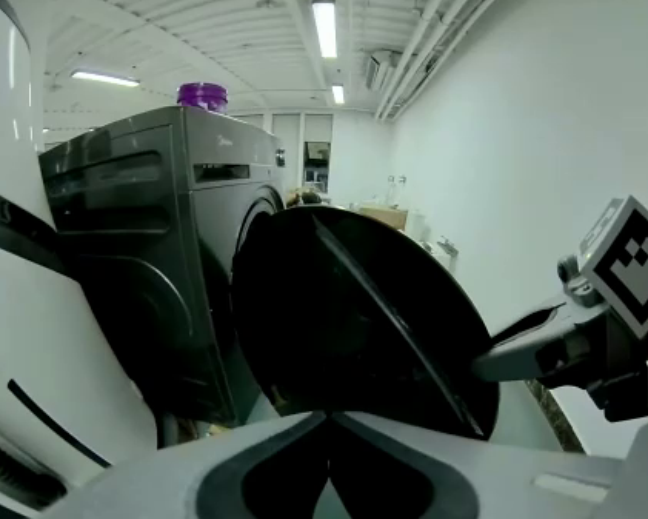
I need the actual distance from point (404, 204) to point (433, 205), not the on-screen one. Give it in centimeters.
Around 101 cm.
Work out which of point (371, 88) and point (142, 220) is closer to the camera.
Point (142, 220), by the look of it.
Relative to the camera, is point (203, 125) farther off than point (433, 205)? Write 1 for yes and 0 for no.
0
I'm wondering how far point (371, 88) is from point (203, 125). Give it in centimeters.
Around 455 cm, point to point.
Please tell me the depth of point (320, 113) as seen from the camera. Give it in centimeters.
It's about 530 cm away.
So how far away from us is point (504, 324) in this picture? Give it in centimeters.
Close to 111 cm.
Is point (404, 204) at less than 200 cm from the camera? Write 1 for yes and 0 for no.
0
